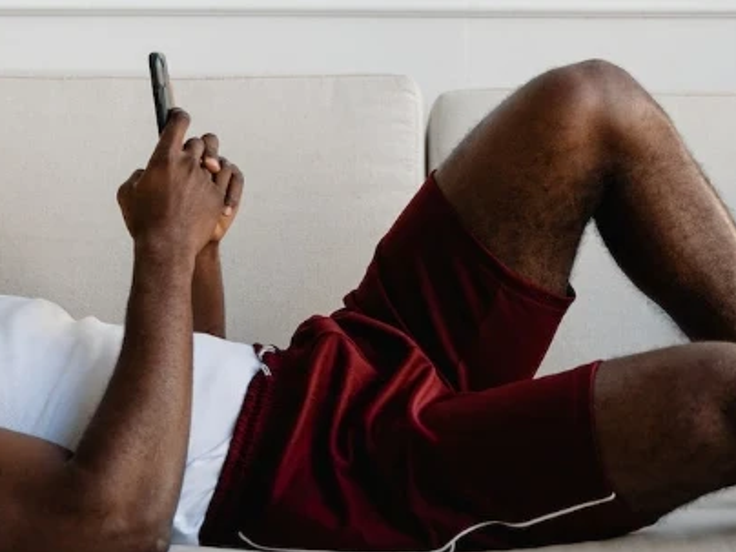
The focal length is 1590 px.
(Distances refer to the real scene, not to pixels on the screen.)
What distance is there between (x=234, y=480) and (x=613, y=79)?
1.98 feet

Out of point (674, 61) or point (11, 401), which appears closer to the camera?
point (11, 401)

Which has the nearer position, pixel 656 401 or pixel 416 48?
pixel 656 401

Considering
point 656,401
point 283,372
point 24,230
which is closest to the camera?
point 656,401

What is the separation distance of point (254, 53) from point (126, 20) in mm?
215

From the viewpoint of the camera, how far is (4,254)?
6.98 feet

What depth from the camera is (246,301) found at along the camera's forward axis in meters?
2.13

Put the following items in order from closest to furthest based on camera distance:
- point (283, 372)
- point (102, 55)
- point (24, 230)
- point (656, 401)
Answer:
point (656, 401) < point (283, 372) < point (24, 230) < point (102, 55)

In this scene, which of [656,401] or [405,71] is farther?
[405,71]

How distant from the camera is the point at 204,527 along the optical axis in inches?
67.0

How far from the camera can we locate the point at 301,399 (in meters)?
1.74

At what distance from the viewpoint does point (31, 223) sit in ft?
7.01

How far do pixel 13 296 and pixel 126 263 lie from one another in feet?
0.53

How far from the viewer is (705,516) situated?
1747mm

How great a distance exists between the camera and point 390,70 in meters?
2.61

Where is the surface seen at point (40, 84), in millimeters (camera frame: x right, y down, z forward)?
(-460, -269, 2228)

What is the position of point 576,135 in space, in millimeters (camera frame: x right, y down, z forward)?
(229, -154, 1731)

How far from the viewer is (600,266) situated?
2.19 m

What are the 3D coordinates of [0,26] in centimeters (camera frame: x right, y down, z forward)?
(-60, -41, 259)

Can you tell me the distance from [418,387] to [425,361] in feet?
0.15

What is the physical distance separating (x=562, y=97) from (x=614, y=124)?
65 mm

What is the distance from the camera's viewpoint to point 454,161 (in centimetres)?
185

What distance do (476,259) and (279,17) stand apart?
93cm
